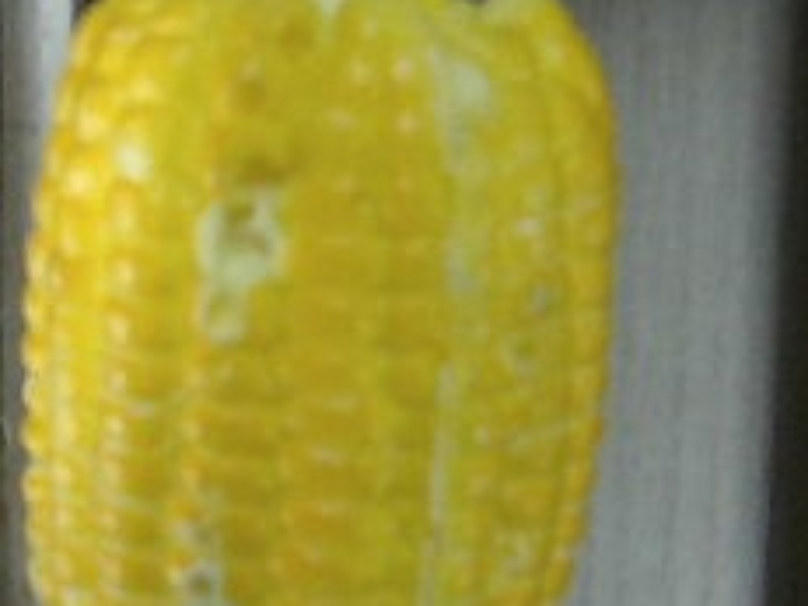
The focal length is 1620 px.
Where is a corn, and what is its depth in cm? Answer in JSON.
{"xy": [320, 239], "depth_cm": 11.8}
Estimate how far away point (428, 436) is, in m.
0.119
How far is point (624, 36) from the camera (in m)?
0.237
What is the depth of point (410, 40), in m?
0.120
